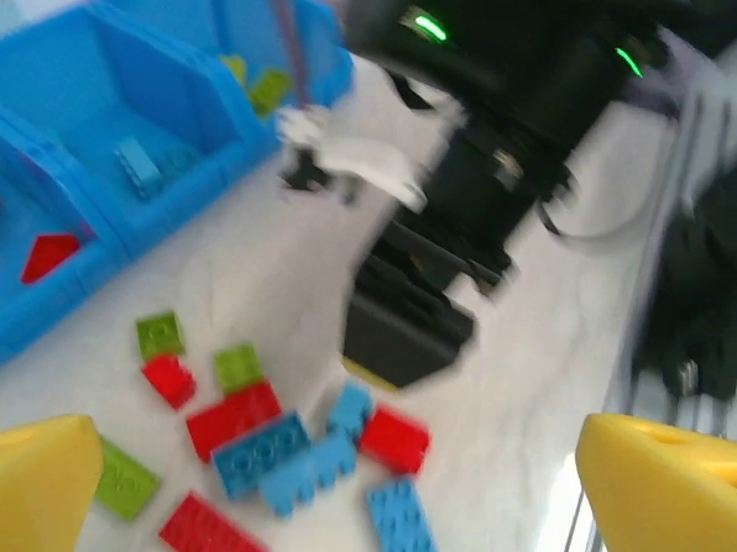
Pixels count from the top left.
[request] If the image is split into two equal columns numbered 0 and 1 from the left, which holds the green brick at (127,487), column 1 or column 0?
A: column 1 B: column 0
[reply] B: column 0
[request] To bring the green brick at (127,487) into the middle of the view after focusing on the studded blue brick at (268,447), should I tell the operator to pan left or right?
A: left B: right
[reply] A: left
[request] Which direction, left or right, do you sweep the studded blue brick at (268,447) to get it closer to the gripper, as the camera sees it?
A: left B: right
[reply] B: right
